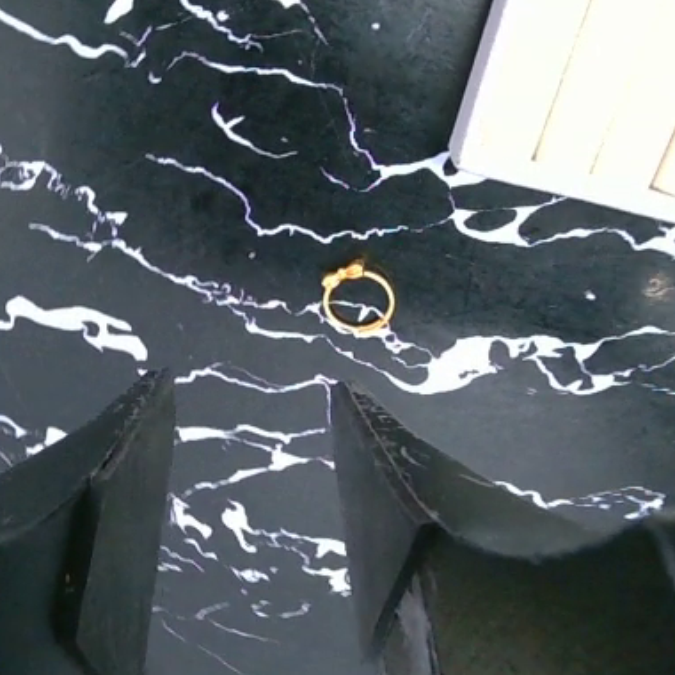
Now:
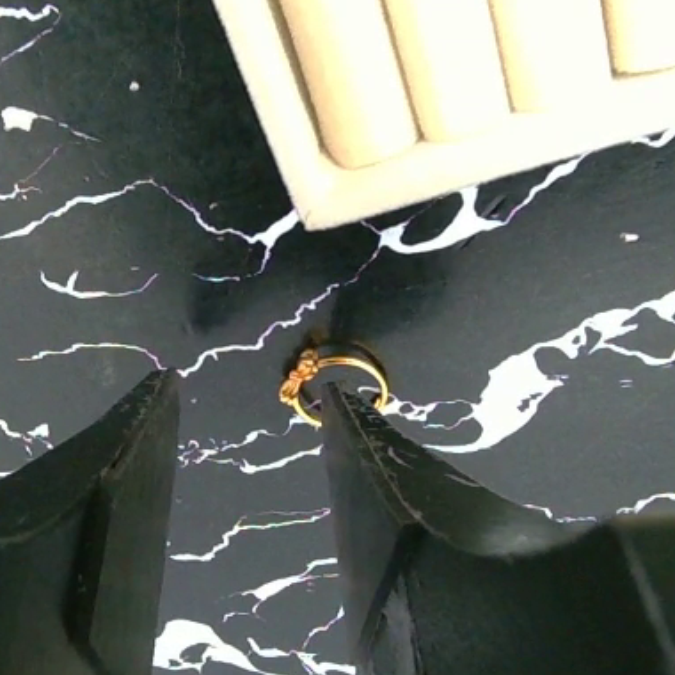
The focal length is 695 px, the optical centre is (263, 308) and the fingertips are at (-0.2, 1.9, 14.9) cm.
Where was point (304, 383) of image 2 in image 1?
[345, 280]
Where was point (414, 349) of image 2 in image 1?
[423, 298]
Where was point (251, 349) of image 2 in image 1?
[320, 240]
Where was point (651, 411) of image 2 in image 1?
[533, 419]
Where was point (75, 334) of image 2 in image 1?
[204, 160]
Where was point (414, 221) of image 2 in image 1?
[480, 214]
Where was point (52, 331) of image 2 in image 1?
[189, 148]
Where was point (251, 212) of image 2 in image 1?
[387, 149]
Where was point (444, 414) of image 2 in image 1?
[411, 355]
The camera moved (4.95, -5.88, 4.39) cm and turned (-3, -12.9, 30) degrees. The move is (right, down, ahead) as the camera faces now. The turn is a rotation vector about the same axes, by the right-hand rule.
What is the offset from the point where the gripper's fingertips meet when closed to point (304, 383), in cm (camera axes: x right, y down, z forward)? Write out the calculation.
Same point in image 1: (345, 280)
Lens distortion: small
Without the rotation = (345, 280) rotated by (3, 12.9, -30) degrees = (468, 162)
Shift in y = 162 - 383 = -221 px
Pixels from centre = 162 - 308 = -146 px
Depth = (focal length * move down - pixels from centre * move ahead) / shift = (695 * (-5.88) - (-146) * 4.39) / (-221) = (-4086.6 - (-640.94)) / (-221) = -3445.66 / (-221) = 15.6 cm
Right of the camera = (x - centre x) * depth / focal length = (304 - 263) * 15.6 / 695 = 0.9 cm
Down from the camera = (y - centre y) * depth / focal length = (383 - 308) * 15.6 / 695 = 1.7 cm
From the fingertips = (right, down, depth) - fingertips = (0.9, 1.7, 15.6) - (-0.2, 1.9, 14.9) = (1.1, -0.2, 0.7) cm
Would the fingertips close on that exact spot? maybe
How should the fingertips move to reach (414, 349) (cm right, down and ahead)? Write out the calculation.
Same point in image 1: (423, 298)
Lens distortion: small
Without the rotation = (423, 298) rotated by (3, 12.9, -30) degrees = (554, 133)
Shift in y = 133 - 349 = -216 px
Pixels from centre = 133 - 308 = -175 px
Depth = (focal length * move down - pixels from centre * move ahead) / shift = (695 * (-5.88) - (-175) * 4.39) / (-216) = (-4086.6 - (-768.25)) / (-216) = -3318.35 / (-216) = 15.4 cm
Right of the camera = (x - centre x) * depth / focal length = (414 - 263) * 15.4 / 695 = 3.3 cm
Down from the camera = (y - centre y) * depth / focal length = (349 - 308) * 15.4 / 695 = 0.9 cm
From the fingertips = (right, down, depth) - fingertips = (3.3, 0.9, 15.4) - (-0.2, 1.9, 14.9) = (3.5, -1.0, 0.5) cm
Would the fingertips close on that exact spot? maybe
